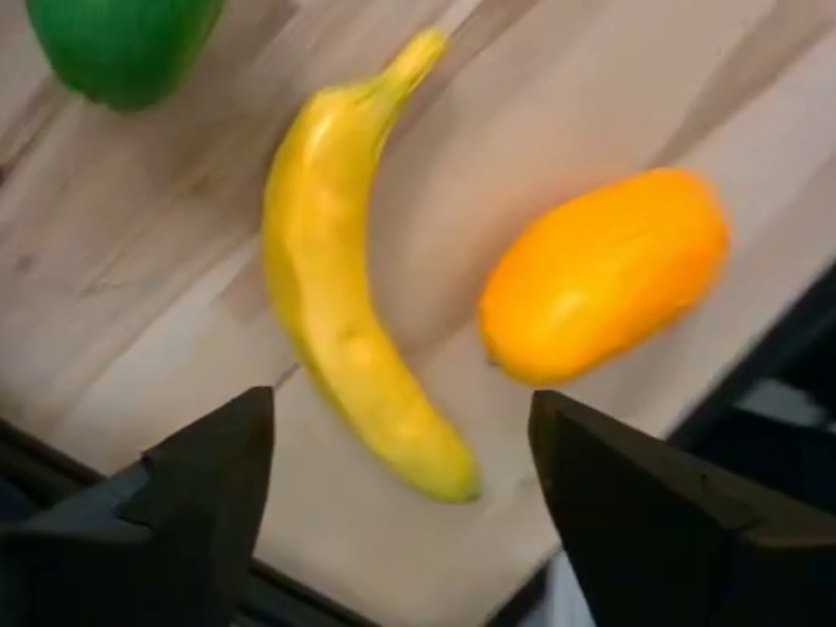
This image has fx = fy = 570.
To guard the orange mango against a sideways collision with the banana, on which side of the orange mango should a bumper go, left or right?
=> Left
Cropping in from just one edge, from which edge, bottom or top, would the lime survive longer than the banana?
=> Bottom
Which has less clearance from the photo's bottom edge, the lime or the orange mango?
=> The orange mango
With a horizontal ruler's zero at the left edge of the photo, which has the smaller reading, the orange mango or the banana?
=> The banana
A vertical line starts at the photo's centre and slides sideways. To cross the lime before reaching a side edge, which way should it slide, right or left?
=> Left
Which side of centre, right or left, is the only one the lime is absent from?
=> Right
